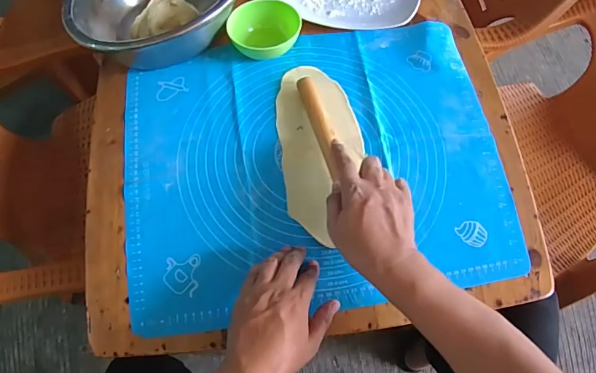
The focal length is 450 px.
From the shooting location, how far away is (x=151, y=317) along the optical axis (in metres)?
0.488

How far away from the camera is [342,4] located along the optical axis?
2.186 ft

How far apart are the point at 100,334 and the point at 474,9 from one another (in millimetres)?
1064

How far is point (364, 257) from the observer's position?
1.417 feet

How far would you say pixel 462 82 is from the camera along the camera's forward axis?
2.007ft

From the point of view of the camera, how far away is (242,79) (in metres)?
0.610

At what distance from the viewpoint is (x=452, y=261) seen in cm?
51.2

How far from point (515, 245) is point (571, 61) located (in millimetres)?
1240

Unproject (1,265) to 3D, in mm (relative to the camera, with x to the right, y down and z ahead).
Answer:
(-859, 199, 1075)

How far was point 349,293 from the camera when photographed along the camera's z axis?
49.8 centimetres

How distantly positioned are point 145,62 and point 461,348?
55.6 centimetres

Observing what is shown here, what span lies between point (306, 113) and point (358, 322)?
0.268 meters

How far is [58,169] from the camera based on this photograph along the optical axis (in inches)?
36.50

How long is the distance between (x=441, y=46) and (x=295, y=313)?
44.9cm

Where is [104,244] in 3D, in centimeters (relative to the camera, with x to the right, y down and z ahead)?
(-24.3, 6.7, 52.3)

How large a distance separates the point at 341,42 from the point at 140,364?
572 mm

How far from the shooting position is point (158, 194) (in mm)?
547

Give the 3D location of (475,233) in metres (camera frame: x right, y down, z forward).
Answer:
(0.219, 0.054, 0.522)
